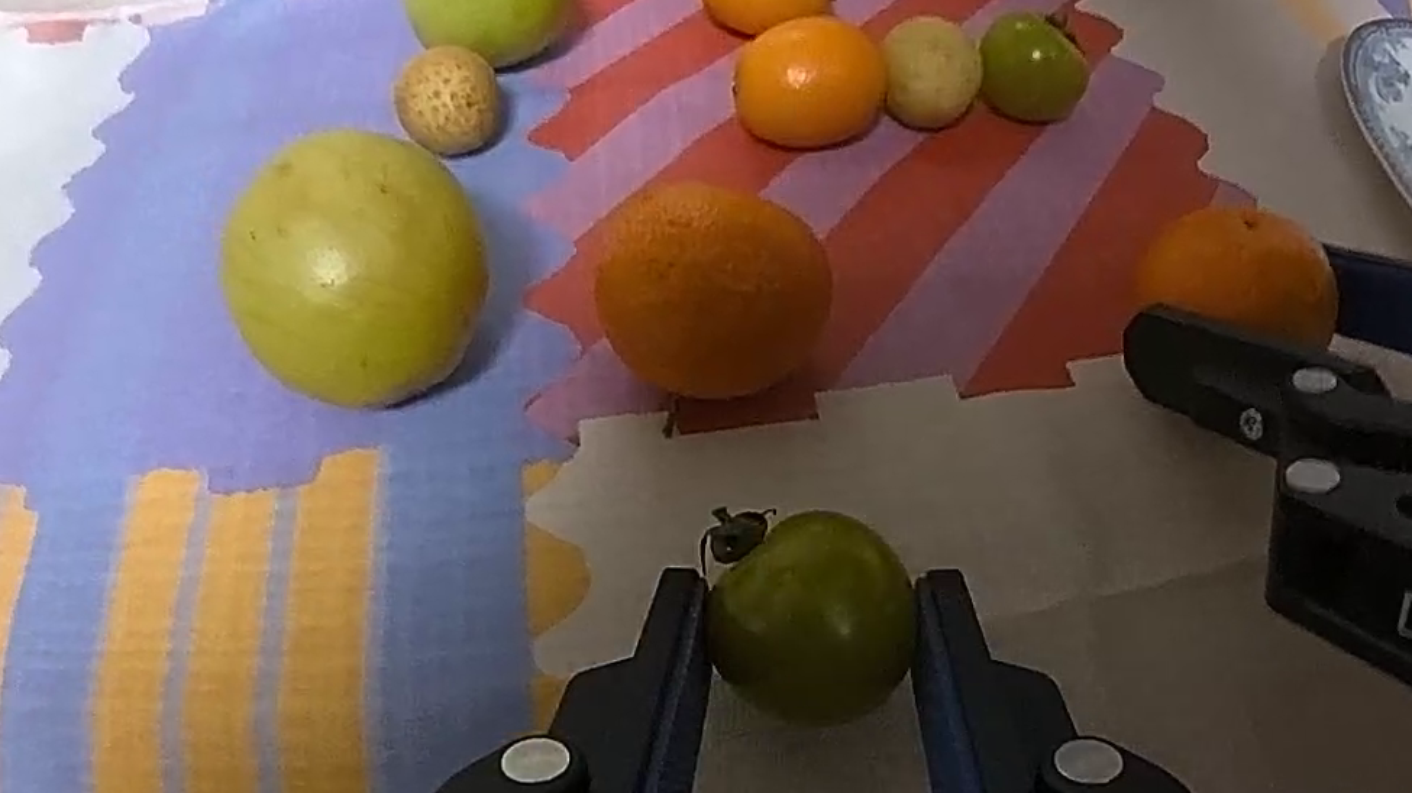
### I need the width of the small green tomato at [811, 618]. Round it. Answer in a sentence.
Side to side, the width of the small green tomato at [811, 618] is about 3 centimeters.

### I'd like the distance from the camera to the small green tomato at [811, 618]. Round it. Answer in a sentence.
The camera's distance to the small green tomato at [811, 618] comes out to 10 centimeters.

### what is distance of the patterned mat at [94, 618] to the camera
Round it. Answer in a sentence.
The patterned mat at [94, 618] is at a depth of 12 centimeters.

